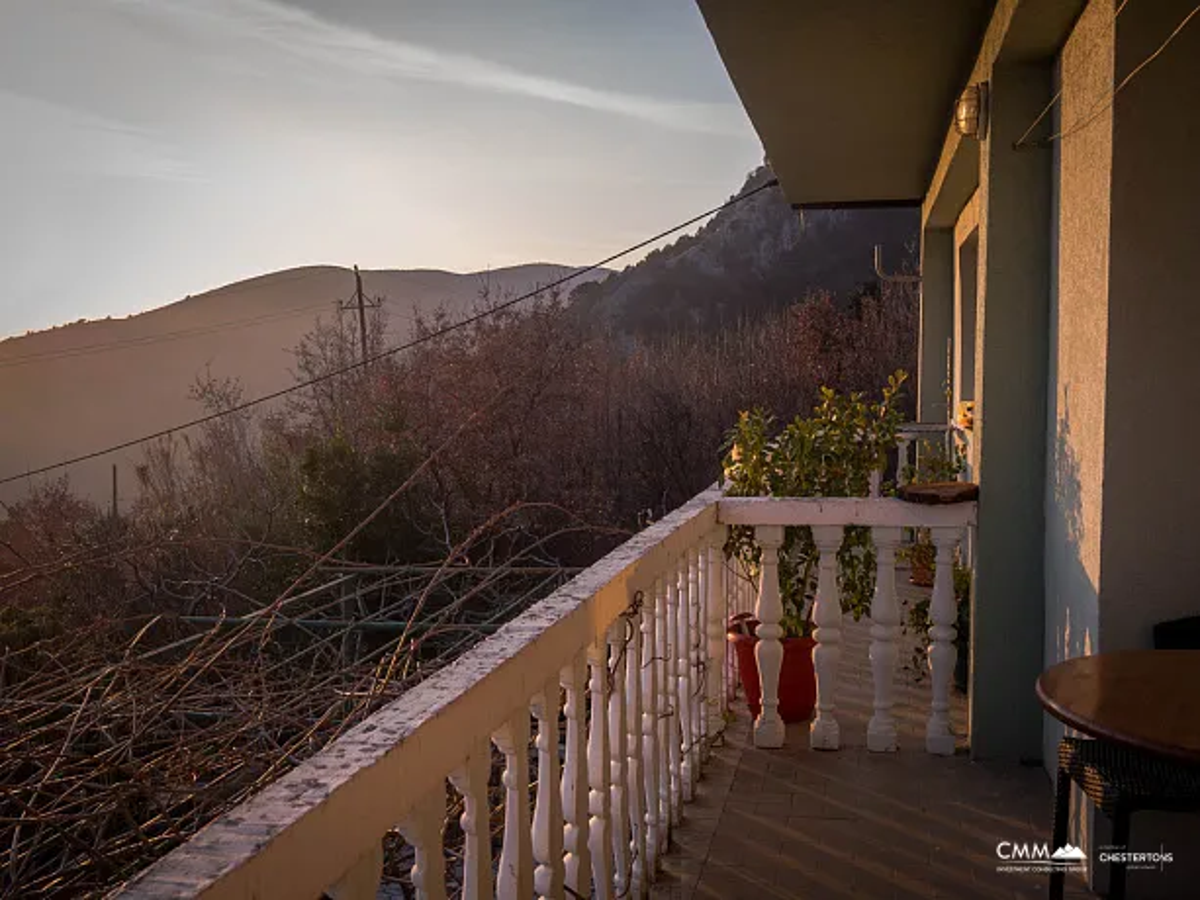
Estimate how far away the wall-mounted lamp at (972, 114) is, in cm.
389.3
